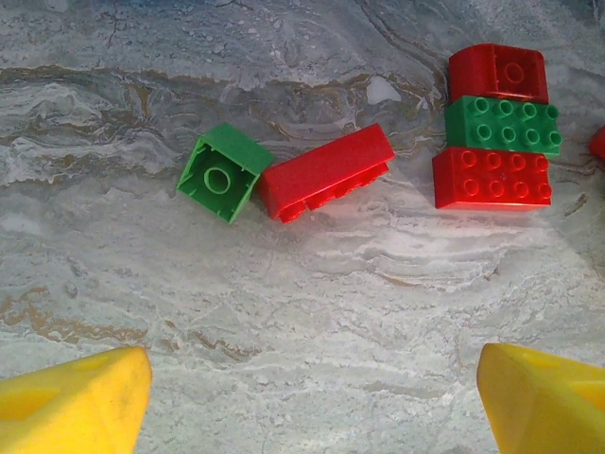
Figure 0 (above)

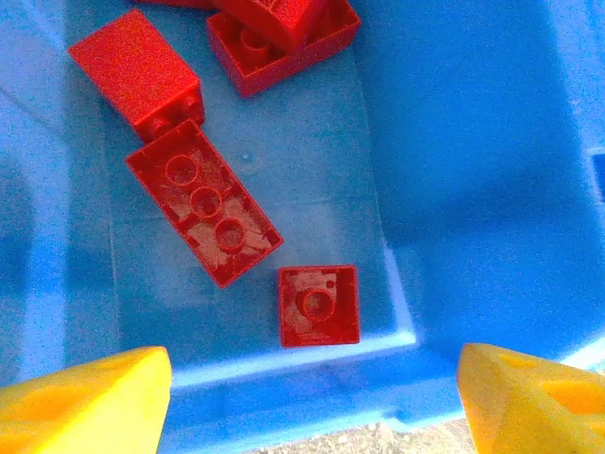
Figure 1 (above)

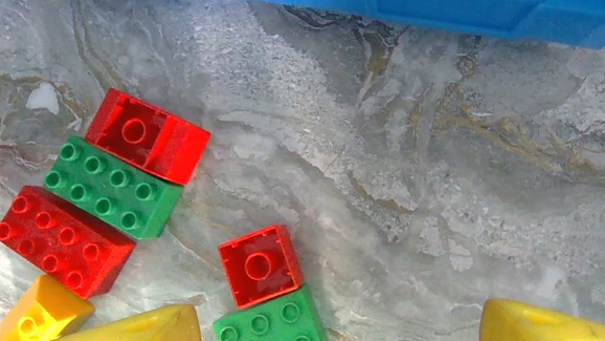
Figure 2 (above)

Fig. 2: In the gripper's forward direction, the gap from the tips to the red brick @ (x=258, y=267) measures 9.1 centimeters.
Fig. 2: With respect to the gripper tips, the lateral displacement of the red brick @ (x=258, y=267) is 3.8 centimeters to the left.
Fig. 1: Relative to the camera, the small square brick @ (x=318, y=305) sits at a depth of 15.9 centimeters.
